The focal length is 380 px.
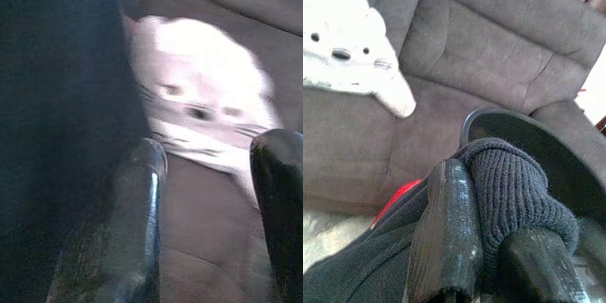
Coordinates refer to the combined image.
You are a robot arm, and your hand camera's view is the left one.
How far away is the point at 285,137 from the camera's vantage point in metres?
0.088

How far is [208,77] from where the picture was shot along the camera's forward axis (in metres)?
0.731

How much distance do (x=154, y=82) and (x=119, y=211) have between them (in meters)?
0.701

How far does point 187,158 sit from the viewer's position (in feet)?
2.507

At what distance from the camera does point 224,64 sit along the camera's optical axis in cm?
73.2

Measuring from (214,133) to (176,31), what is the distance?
0.221m

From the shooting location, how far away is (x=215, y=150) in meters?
0.786

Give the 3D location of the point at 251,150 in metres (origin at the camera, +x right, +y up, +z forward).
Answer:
(0.026, 0.000, 0.098)

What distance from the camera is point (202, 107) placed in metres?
0.748

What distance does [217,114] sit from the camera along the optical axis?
0.751m

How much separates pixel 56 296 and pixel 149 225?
18 mm

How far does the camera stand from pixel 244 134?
2.511 feet

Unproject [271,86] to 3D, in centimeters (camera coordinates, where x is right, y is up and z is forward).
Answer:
(29.9, 16.4, 94.8)
